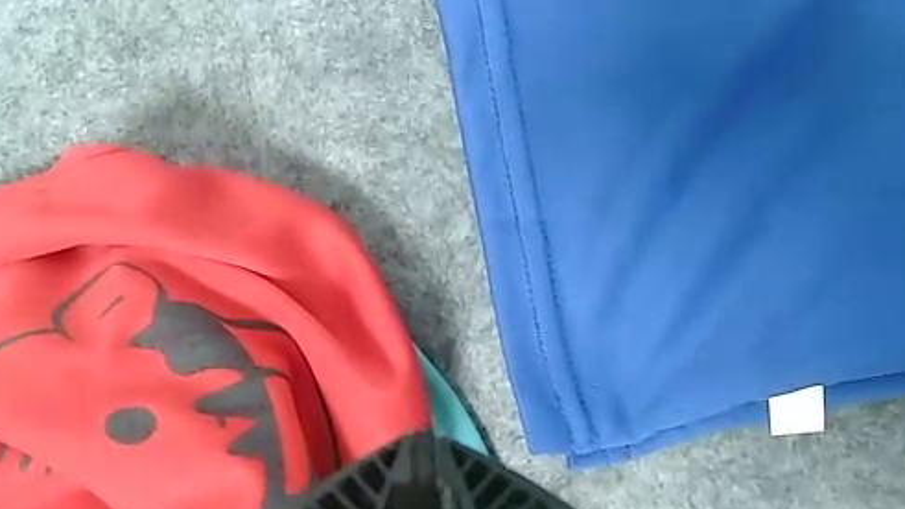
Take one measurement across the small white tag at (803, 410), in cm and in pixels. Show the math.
Real span ~ 1.5 cm
Edges: (769, 410), (824, 410)
Apparent span = 824 - 769 = 55 px
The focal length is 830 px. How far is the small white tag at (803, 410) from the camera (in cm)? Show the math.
Distance from the camera = focal length * real span / apparent span = 830 * 1.5 / 55 = 22.6 cm
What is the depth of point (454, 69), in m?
0.24
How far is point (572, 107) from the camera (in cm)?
23.8
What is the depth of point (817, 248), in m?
0.23
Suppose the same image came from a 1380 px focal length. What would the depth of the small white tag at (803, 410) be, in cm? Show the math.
Distance from the camera = focal length * real span / apparent span = 1380 * 1.5 / 55 = 37.6 cm
